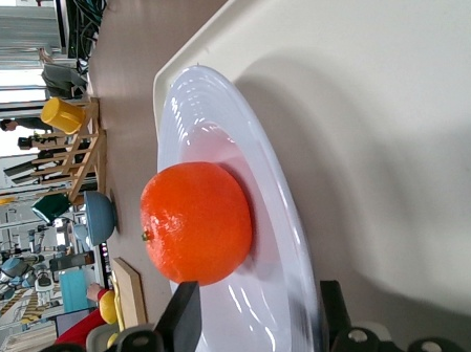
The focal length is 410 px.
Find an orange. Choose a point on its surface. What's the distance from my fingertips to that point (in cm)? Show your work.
Where the fingertips would meet: at (259, 300), depth ≈ 16.4 cm
Orange: at (195, 214), depth ≈ 22.2 cm
Ahead = object depth - fingertip depth = 22.2 - 16.4 = 5.8 cm
Right of the fingertips ≈ -3.8 cm
Down from the fingertips ≈ -2.6 cm
Straight-line distance = √(ahead² + right² + down²) = √(5.8² + (-3.8)² + (-2.6)²) = 7.4 cm
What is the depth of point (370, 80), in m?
0.150
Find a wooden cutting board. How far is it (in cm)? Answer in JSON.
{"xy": [128, 279], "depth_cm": 77.2}
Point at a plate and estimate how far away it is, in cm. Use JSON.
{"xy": [258, 349], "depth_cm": 24.3}
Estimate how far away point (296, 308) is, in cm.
15.4
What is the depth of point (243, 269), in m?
0.269
